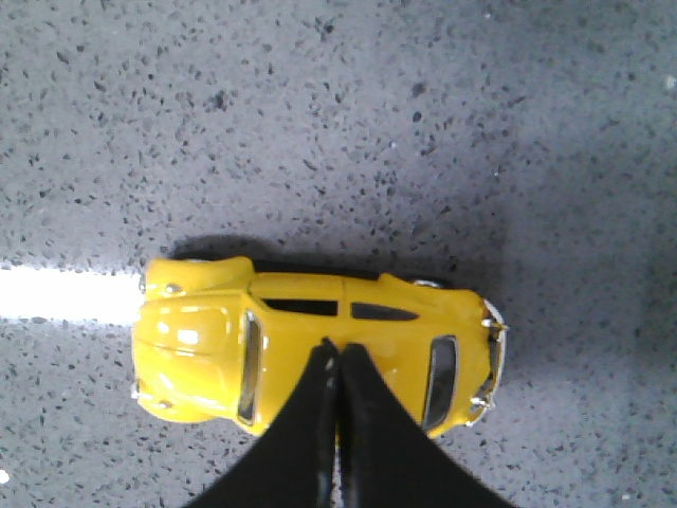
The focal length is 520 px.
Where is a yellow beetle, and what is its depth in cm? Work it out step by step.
Position in the image: (226, 332)
Opposite edges: (132, 331), (500, 376)
Apparent size = sqrt((500 - 132)**2 + (376 - 331)**2) = 371 px
True size ~ 10.3 cm
Depth = focal length * true size / apparent size = 520 * 10.3 / 371 = 14.4 cm
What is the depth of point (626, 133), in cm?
16.1
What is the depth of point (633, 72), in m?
0.159
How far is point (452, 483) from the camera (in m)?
0.068
